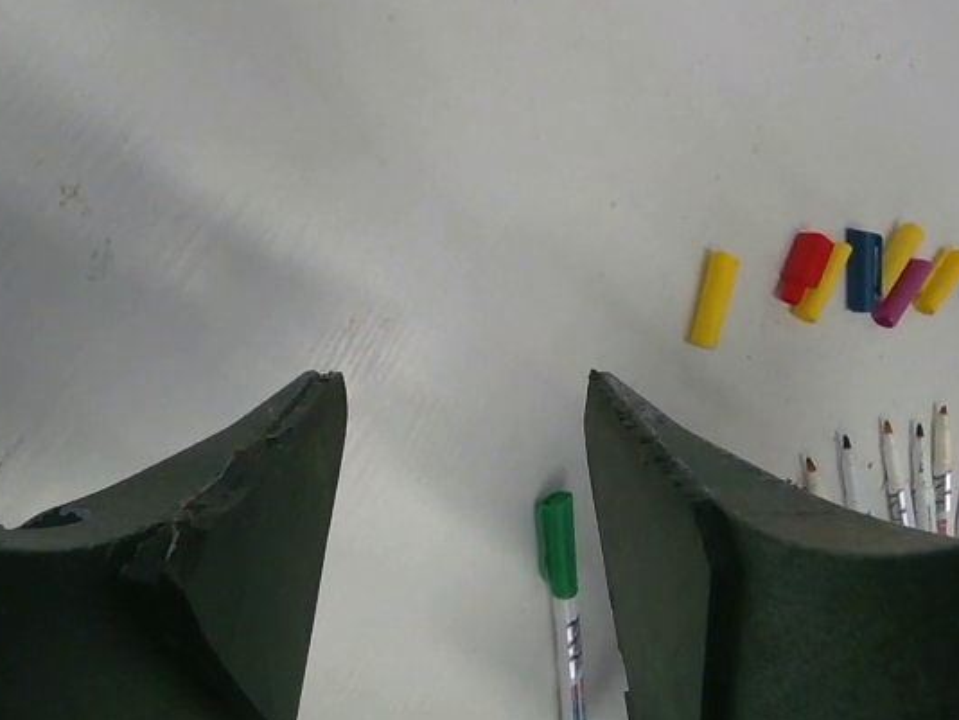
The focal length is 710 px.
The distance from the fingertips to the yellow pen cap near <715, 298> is 7 in.
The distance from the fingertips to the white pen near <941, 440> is 14 in.
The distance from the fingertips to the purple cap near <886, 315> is 12 in.
